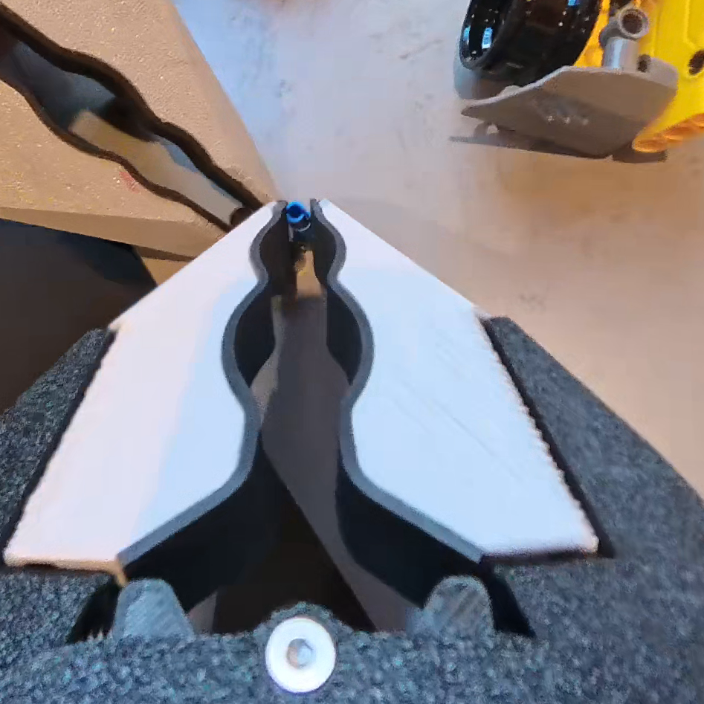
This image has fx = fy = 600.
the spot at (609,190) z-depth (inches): 6.0
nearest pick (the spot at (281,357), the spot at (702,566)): spot at (702,566)
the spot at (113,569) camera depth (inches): 2.5
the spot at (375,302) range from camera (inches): 4.0
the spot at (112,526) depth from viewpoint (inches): 2.7
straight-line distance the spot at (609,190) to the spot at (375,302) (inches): 3.4
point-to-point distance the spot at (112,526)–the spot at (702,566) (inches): 2.5
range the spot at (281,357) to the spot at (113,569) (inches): 3.8
